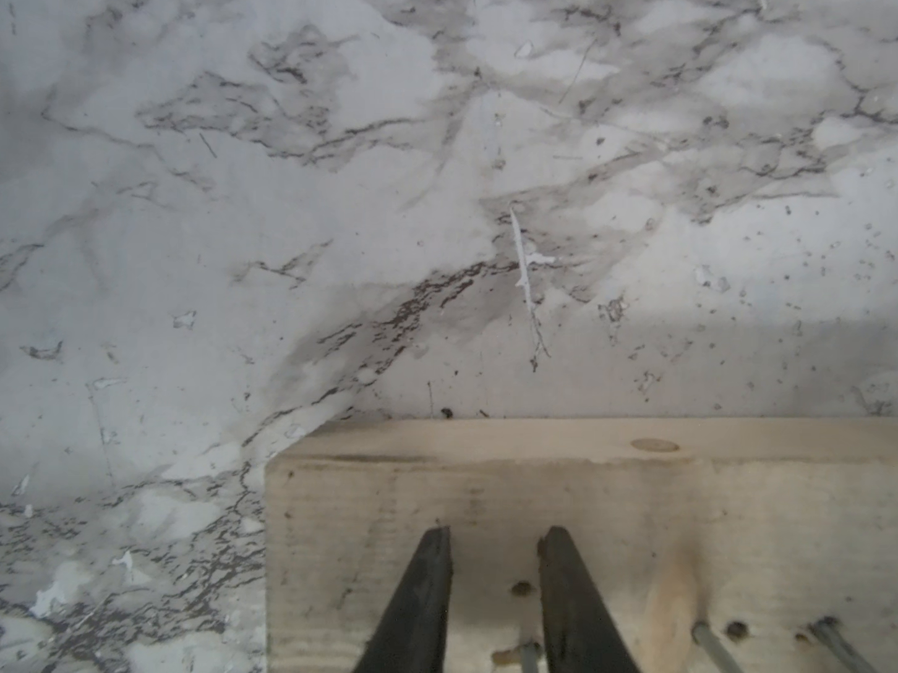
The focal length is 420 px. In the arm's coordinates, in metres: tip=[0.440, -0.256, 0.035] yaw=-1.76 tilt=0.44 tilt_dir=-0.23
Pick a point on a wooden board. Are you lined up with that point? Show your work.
Wooden board: pixel (893, 524)
Going straight down, the gripper lands at: (490, 544)
Error right in the picture ≈ 0.080 m
Error up in the picture ≈ 0.010 m
Picture right, in the arm's axes = (cos(yaw), sin(yaw)) = (cos(-1.76), sin(-1.76)) = (-0.188, -0.982)
Picture up, in the arm's axes = (-sin(yaw), cos(yaw)) = (0.982, -0.188)
Move = error right × picture right + error up × picture up = 0.080 × (-0.188, -0.982) + 0.010 × (0.982, -0.188) = (-0.005, -0.080) m
New position = tip + move = (0.440, -0.256) + (-0.005, -0.080) = (0.435, -0.336) m
Length of the move = √((-0.005)² + (-0.080)²) = 0.080 m
Lined up (within 0.02 m)? 0.080 ≥ 0.02, so no
